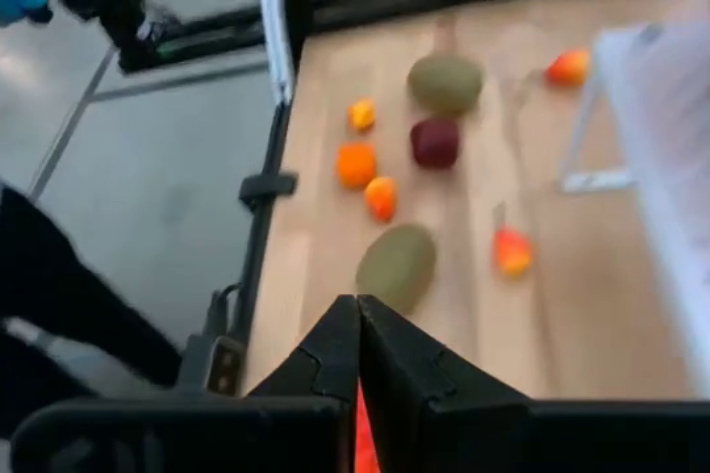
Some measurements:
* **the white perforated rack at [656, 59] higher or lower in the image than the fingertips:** higher
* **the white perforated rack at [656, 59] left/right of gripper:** right
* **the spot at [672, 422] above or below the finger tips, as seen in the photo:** below
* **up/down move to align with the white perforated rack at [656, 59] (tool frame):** up by 6.7 cm
